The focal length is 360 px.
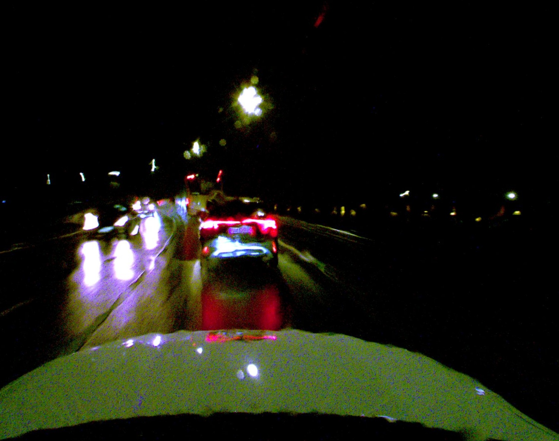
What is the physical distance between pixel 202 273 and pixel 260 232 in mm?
1339

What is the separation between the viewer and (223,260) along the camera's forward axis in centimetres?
682

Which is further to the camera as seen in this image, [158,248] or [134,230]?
[134,230]

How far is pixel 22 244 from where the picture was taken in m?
11.2

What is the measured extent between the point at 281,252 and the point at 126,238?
9.94 meters

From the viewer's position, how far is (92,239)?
13.6m

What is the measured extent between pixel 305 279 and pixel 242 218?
1631mm

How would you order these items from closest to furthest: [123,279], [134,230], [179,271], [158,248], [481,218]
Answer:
[123,279] → [179,271] → [481,218] → [158,248] → [134,230]

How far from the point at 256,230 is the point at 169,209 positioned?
5135cm

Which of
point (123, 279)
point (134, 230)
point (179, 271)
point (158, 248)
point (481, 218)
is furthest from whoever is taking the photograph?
point (134, 230)

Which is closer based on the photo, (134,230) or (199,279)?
(199,279)

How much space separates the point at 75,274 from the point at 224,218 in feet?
10.8

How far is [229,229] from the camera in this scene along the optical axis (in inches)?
271

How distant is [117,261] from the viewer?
843cm

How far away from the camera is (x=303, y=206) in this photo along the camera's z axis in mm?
22185

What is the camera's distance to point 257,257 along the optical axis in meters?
6.96

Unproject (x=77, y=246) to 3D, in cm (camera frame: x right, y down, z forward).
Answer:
(-664, 88, 1122)

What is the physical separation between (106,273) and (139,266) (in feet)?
2.67

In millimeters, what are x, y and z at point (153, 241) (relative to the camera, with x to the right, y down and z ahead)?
(-4579, 763, 12751)

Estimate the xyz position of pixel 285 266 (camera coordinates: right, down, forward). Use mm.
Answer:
(113, 918, 7479)

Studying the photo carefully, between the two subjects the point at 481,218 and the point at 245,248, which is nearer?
the point at 245,248

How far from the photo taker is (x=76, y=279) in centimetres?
634

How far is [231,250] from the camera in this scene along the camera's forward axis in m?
6.82
